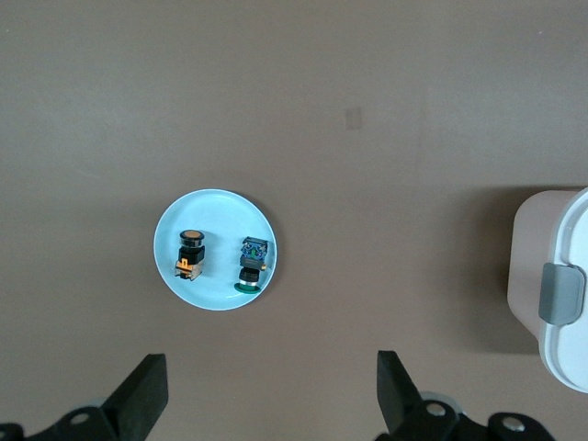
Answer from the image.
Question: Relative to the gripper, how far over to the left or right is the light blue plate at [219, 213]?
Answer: About 107 millimeters left, I think.

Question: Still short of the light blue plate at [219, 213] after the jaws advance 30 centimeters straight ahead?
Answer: yep

